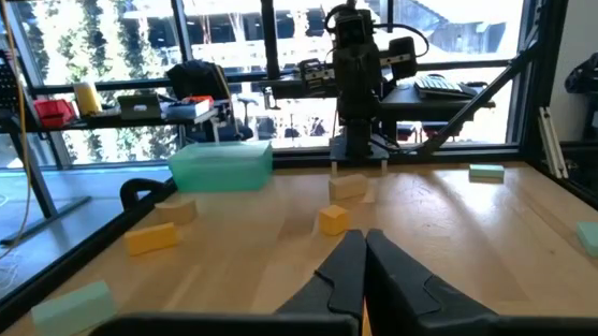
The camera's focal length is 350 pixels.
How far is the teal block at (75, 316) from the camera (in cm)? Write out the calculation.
Physical size ≈ 3.8 cm
Opposite edges: (66, 294), (81, 330)
Size in the image = √((81 − 66)² + (330 − 294)²) = 39 px
Depth = focal length × physical size ÷ size in the image = 350 × 3.8 ÷ 39 = 34.1 cm
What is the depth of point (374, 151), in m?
0.772
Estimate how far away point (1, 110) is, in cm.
211.5
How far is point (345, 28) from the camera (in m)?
0.563
